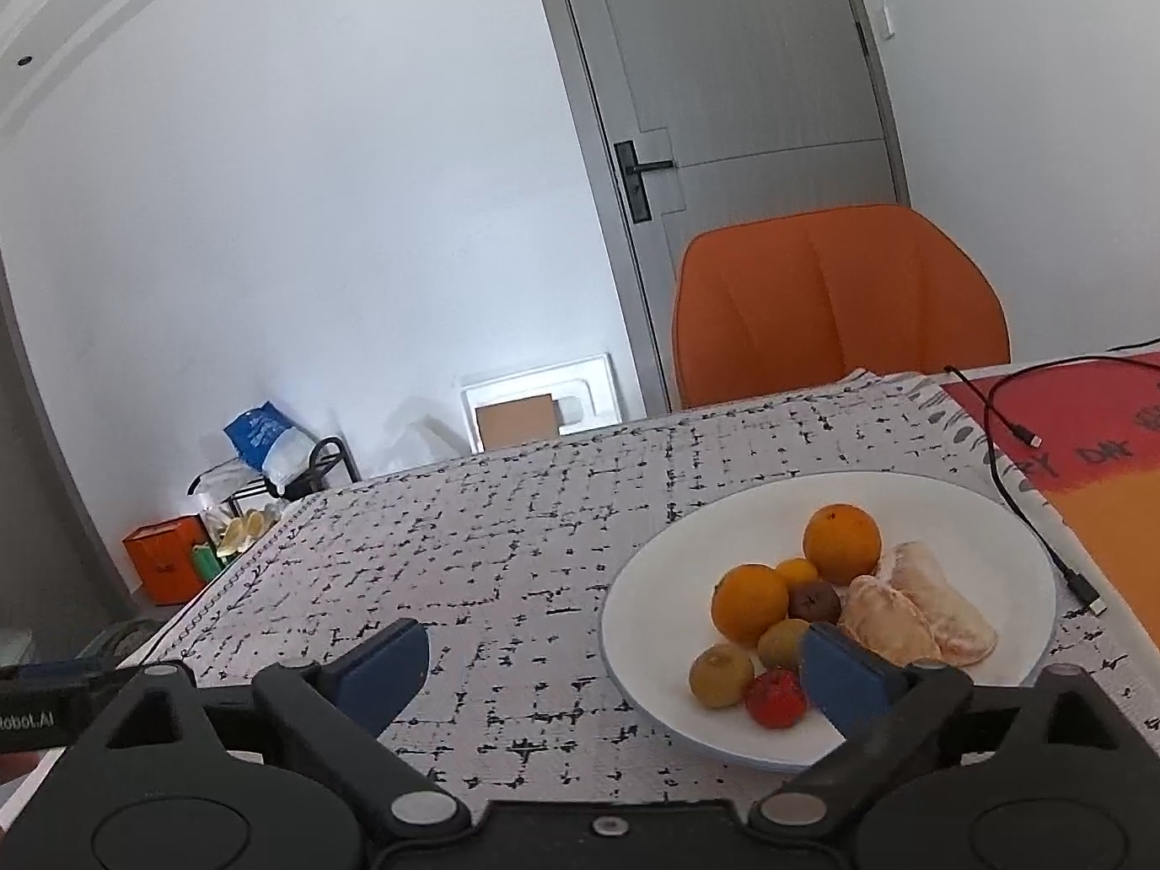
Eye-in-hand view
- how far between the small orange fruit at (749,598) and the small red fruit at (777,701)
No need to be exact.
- 5 centimeters
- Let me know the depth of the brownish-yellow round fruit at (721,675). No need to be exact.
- 25 centimeters
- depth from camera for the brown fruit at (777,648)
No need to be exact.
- 25 centimeters
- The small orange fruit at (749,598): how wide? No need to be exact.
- 4 centimeters
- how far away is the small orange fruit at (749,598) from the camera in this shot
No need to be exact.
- 27 centimeters
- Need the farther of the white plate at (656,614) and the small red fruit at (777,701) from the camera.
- The white plate
